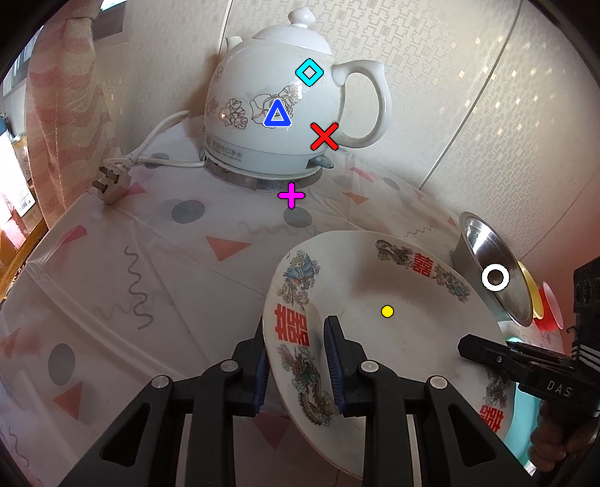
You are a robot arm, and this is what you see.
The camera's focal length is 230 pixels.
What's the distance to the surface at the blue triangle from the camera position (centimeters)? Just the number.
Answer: 16.5
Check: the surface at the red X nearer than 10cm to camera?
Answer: No.
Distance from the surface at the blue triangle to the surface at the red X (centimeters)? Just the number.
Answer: 5.6
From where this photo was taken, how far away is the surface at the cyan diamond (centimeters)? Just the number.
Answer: 14.6
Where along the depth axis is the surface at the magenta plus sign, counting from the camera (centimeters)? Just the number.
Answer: 23.3
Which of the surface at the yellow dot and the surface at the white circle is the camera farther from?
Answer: surface at the white circle
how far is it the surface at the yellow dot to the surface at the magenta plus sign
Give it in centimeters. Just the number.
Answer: 14.7
